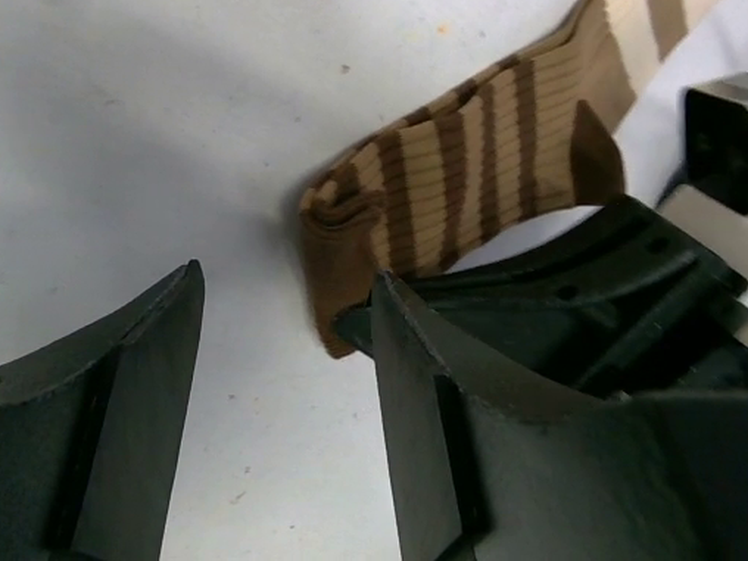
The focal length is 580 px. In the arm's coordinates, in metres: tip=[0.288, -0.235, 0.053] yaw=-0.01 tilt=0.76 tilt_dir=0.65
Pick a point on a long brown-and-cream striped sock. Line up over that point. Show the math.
Long brown-and-cream striped sock: at (511, 147)
Where the gripper would land: (209, 220)
Offset right in the picture ≈ 0.135 m
Offset up in the picture ≈ 0.000 m
Picture right, in the arm's axes = (cos(yaw), sin(yaw)) = (cos(-0.01), sin(-0.01)) = (1.000, -0.010)
Picture up, in the arm's axes = (-sin(yaw), cos(yaw)) = (0.010, 1.000)
Move = offset right * picture right + offset up * picture up = 0.135 * (1.000, -0.010) + 0.000 * (0.010, 1.000) = (0.135, -0.001) m
Target = tip + move = (0.288, -0.235) + (0.135, -0.001) = (0.423, -0.236) m
Length of the move = sqrt(0.135^2 + (-0.001)^2) = 0.135 m
Lined up already (within 0.02 m)? 0.135 >= 0.02, so no
